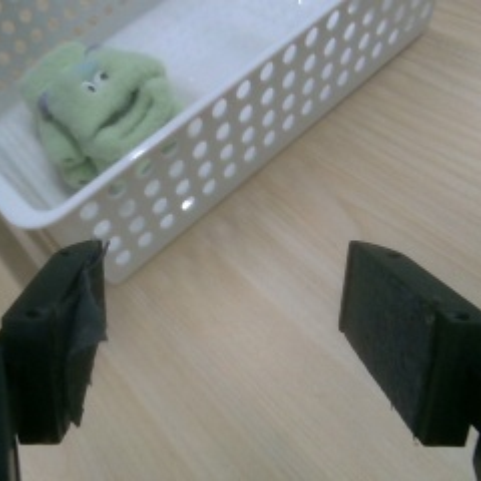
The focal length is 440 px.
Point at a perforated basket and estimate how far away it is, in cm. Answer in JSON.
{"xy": [265, 59], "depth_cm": 19.2}
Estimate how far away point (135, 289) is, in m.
0.240
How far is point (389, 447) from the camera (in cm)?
17.7
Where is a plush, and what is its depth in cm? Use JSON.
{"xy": [97, 91], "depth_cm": 25.2}
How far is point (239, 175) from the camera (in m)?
0.246
